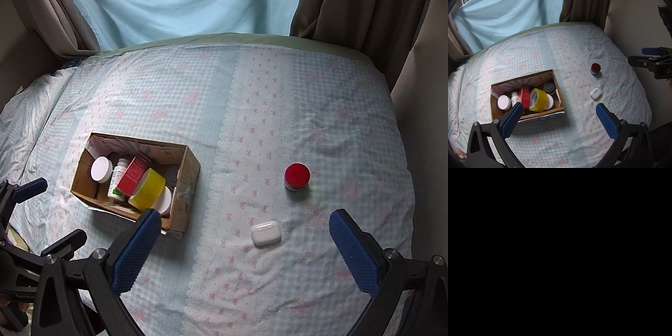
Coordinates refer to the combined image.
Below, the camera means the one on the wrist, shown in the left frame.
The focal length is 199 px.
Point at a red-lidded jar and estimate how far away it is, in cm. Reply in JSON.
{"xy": [295, 177], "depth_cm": 36.5}
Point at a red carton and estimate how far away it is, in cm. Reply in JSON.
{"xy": [132, 173], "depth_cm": 38.1}
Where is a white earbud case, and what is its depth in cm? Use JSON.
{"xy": [265, 232], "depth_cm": 34.8}
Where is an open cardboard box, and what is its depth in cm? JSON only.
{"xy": [188, 173], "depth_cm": 35.9}
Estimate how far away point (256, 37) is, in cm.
61.1
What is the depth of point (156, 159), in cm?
42.0
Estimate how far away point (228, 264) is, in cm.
33.6
